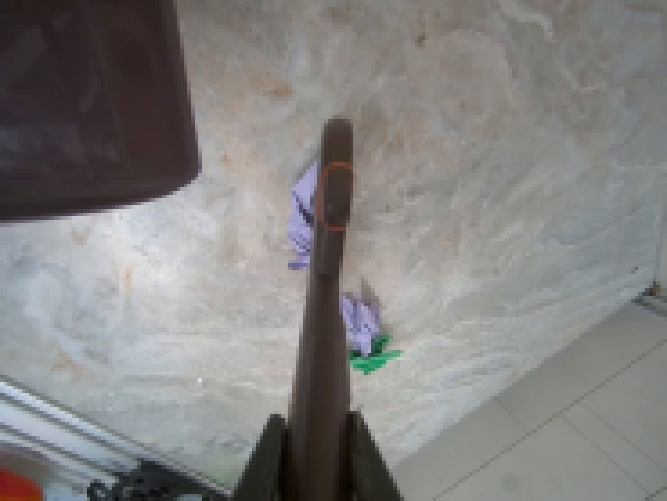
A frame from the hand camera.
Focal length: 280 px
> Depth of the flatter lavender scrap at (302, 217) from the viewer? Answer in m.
0.249 m
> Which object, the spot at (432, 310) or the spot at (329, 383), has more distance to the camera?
the spot at (432, 310)
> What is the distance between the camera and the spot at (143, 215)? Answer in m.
0.207 m
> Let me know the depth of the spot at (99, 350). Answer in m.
0.231 m
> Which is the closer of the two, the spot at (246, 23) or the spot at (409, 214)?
the spot at (246, 23)
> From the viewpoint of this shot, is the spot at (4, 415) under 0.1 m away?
no
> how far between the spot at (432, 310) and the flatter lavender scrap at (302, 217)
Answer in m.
0.212 m
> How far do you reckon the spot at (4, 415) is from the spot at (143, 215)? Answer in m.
0.222 m
